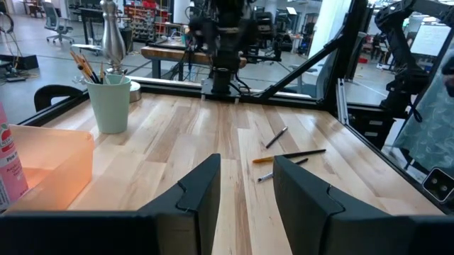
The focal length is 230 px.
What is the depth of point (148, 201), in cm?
32.0
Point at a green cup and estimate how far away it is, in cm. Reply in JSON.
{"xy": [109, 95], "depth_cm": 43.4}
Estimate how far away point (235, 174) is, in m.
0.399
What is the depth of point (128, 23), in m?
3.834
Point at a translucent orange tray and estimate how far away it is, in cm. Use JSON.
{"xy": [54, 149], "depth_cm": 34.3}
